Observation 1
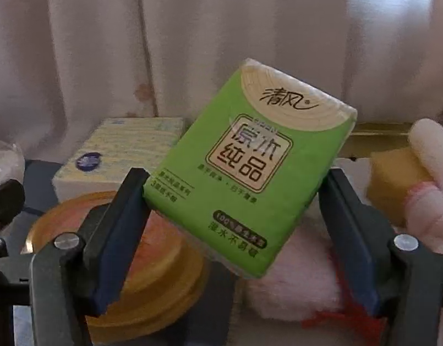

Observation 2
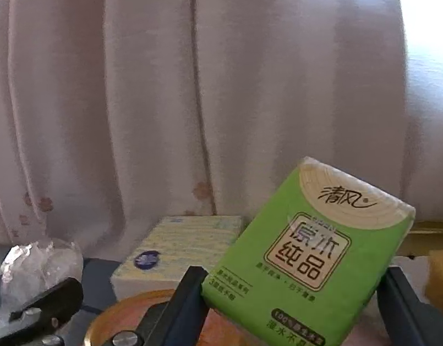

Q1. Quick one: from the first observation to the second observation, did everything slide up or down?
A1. down

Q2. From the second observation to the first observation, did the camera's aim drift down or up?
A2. down

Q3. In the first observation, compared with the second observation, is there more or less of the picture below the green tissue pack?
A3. more

